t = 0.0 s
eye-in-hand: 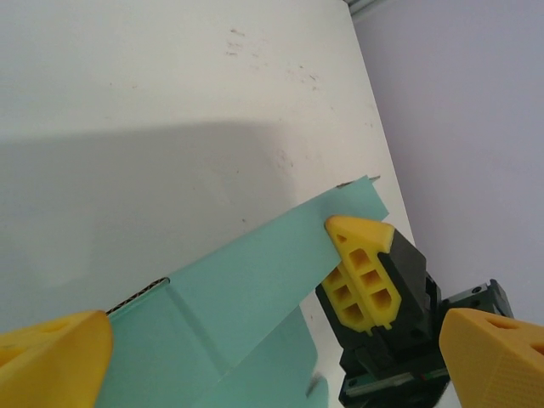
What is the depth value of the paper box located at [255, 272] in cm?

13.6 cm

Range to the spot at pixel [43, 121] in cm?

18.4 cm

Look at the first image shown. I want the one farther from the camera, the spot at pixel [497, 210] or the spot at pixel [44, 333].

the spot at pixel [497, 210]

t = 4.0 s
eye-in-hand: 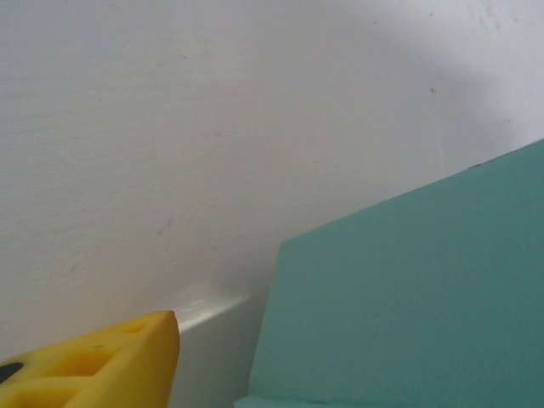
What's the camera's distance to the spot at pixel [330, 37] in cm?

14.3 cm

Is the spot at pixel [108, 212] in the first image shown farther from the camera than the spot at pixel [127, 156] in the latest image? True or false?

true

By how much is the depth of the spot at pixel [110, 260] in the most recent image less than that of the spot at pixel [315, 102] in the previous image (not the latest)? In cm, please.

34.9 cm

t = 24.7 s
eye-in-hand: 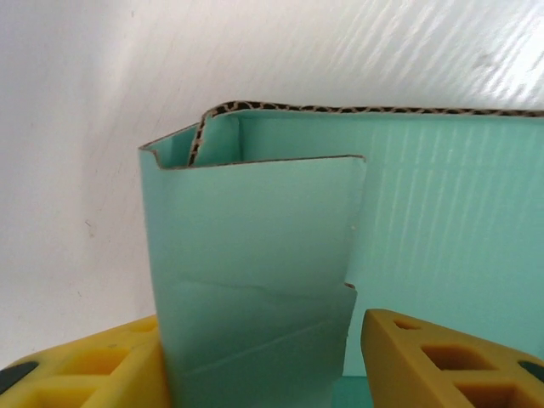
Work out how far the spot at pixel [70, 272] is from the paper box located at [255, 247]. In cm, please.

8.7 cm

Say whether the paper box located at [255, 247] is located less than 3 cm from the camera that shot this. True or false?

false

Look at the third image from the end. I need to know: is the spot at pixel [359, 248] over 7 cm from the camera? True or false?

true

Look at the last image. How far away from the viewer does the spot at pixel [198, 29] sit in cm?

9.0 cm

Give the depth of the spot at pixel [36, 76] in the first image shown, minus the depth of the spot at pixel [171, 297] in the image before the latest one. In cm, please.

8.1 cm

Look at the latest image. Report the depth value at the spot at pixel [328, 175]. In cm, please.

6.3 cm

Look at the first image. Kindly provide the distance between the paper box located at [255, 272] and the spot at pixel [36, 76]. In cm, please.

16.7 cm

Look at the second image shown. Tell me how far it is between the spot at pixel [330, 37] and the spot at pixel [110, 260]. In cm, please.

12.3 cm

